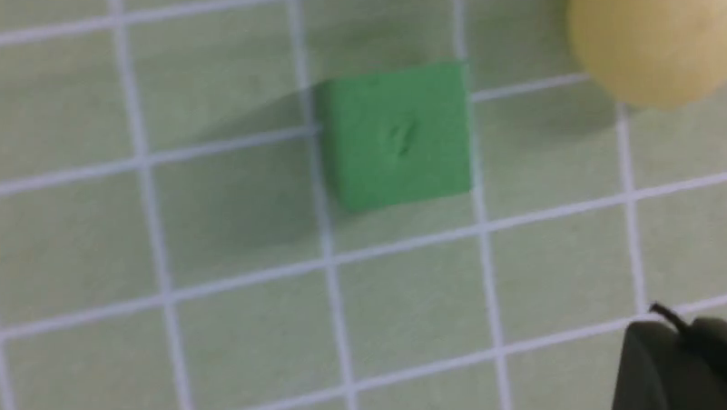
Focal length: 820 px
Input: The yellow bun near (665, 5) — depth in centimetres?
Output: 21.8
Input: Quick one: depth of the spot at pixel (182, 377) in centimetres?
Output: 24.5
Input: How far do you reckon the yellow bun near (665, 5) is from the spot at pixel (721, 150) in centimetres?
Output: 6.4
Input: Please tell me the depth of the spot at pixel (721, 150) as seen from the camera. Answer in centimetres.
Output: 26.0
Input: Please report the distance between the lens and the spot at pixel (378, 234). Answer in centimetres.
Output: 24.8
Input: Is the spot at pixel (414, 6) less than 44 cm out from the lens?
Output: Yes
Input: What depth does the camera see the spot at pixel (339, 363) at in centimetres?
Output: 25.1
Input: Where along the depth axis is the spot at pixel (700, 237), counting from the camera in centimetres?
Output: 26.1
